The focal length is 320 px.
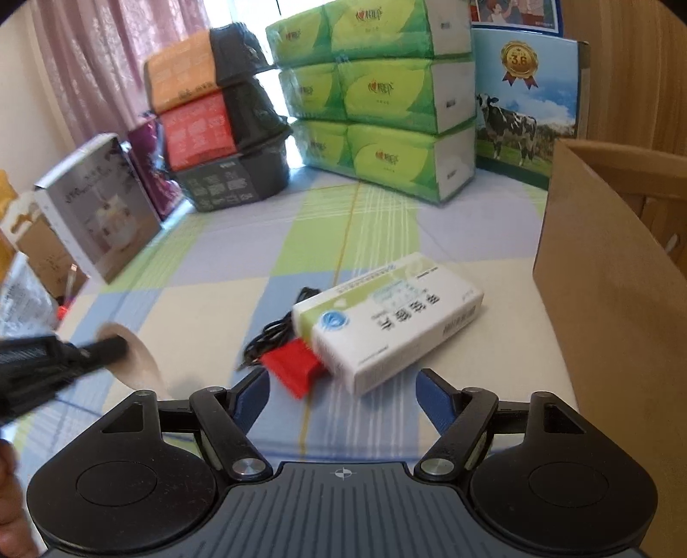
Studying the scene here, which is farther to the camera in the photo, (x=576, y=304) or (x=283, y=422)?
(x=283, y=422)

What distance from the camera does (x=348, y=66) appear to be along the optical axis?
293 millimetres

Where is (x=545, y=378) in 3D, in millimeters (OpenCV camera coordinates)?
(142, 57, 187)

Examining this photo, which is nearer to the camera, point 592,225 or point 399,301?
point 592,225

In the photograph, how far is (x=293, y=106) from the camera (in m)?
0.406

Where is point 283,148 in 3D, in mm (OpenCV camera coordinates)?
(-81, -203, 401)

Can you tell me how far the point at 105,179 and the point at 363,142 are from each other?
1.155 feet

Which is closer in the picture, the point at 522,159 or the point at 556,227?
the point at 556,227

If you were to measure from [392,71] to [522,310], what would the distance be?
0.841 feet

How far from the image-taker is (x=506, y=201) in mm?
332

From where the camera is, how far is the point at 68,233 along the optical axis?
1.016 feet

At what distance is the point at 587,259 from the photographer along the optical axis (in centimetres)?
14.8

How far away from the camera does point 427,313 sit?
20.5 cm

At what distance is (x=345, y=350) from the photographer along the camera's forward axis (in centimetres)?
18.1

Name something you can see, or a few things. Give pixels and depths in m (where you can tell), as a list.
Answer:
- open brown cardboard box (618, 275): 0.115 m
- white medicine box (389, 318): 0.201 m
- coiled black cable (275, 333)
- milk carton (526, 112): 0.283 m

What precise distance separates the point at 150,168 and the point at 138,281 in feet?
0.623

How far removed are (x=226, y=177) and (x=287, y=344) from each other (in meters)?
0.282

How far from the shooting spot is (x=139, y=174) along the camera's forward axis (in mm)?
392
